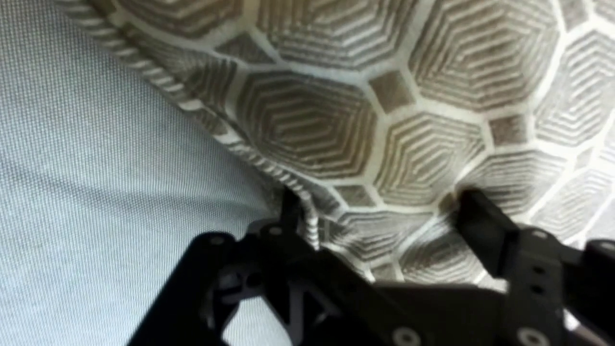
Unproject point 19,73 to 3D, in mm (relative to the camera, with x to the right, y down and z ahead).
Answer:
(-125, -43, 152)

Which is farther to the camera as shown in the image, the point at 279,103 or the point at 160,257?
the point at 160,257

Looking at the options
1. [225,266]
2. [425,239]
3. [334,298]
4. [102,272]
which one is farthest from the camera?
[102,272]

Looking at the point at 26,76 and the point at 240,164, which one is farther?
the point at 240,164

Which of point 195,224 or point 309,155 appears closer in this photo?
point 309,155

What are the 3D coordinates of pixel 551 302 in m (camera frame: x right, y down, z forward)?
(0.056, 0.030, 0.082)

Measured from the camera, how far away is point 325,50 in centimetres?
11.1

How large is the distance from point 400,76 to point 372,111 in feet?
0.049

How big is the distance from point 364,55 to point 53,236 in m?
0.182

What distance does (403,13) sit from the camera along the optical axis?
11.0 cm

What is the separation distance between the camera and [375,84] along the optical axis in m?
0.119

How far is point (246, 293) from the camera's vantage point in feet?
0.383

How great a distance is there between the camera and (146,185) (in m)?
0.201

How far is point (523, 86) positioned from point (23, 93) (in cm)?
20.6

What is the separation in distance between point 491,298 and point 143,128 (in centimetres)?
17.6

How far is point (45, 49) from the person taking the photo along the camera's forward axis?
0.153 meters

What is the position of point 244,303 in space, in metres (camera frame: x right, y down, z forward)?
(-0.053, 0.106, 0.285)

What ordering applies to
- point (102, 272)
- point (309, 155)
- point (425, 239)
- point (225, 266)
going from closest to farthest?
1. point (225, 266)
2. point (309, 155)
3. point (425, 239)
4. point (102, 272)

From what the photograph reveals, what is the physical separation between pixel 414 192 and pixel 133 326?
20.7 centimetres

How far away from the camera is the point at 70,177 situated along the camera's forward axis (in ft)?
0.586

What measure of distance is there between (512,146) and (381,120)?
59 mm

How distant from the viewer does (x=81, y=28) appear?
158 mm

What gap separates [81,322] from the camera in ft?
0.696
